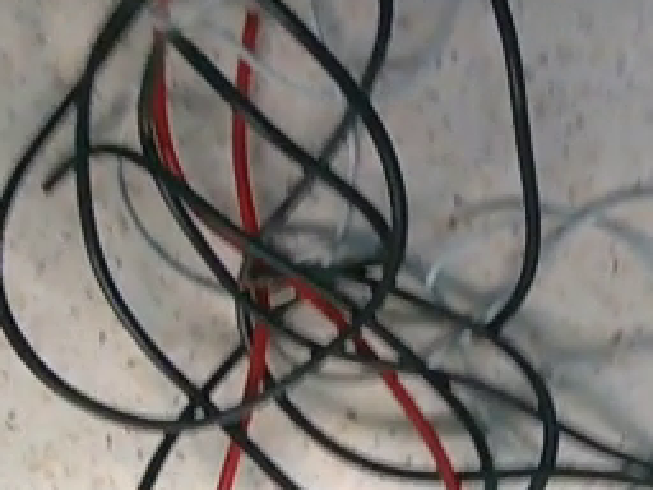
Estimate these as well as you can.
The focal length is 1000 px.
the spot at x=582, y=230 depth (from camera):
8.8 in
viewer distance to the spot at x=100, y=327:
9.7 in
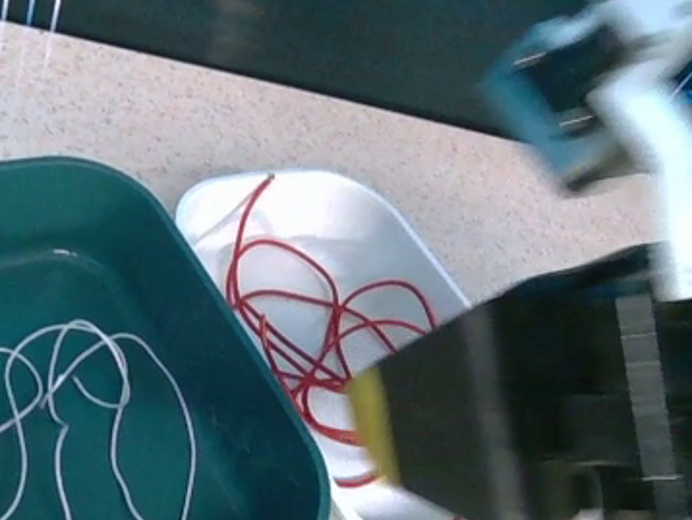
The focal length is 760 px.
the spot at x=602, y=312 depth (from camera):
6.7 in
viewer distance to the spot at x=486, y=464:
7.5 in
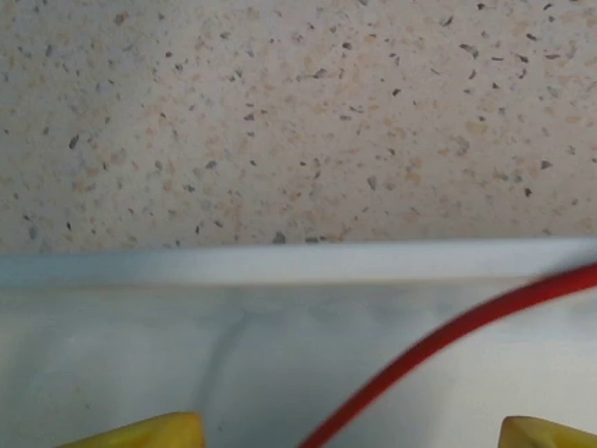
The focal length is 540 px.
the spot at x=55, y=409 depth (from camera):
5.7 in
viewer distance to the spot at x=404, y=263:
2.9 in
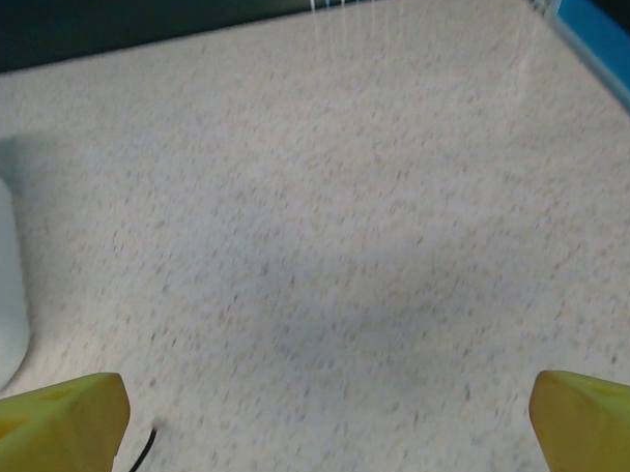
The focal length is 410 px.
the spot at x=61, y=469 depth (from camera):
2.9 in
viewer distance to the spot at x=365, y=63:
16.3 in
